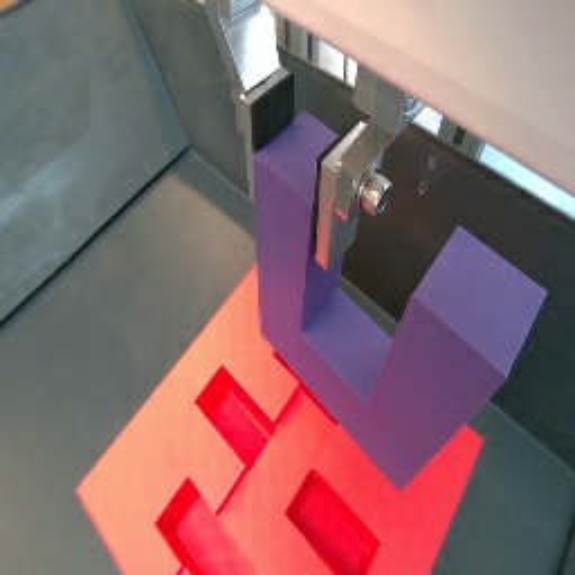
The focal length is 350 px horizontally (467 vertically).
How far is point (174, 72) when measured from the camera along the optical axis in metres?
0.464

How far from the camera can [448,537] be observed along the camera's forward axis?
0.293 meters

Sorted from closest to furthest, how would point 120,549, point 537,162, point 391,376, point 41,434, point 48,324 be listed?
point 537,162
point 391,376
point 120,549
point 41,434
point 48,324

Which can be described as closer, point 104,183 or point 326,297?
point 326,297

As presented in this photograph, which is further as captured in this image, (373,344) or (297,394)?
(297,394)

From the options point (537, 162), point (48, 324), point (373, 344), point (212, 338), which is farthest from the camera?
point (48, 324)

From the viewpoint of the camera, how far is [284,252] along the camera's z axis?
15.5cm

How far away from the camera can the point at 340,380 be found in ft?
0.560

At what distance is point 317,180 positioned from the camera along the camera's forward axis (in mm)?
128

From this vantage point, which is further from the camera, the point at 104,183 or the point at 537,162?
the point at 104,183

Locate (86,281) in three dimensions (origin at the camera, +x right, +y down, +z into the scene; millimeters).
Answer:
(-235, -5, 420)

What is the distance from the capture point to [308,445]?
0.942ft

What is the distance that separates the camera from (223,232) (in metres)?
0.441

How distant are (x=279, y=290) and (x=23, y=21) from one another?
454 mm

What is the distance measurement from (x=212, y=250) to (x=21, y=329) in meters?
0.226

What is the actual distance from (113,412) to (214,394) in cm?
11.4

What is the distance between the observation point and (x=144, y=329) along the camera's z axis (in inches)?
15.35

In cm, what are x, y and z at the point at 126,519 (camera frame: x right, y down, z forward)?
(-11.6, 13.1, 26.1)

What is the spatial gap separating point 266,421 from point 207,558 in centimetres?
9.5

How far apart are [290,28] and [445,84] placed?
0.379 m

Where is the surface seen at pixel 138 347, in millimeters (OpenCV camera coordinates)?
(-156, 49, 381)

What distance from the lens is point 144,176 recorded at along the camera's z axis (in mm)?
476

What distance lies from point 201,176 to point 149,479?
0.311 metres
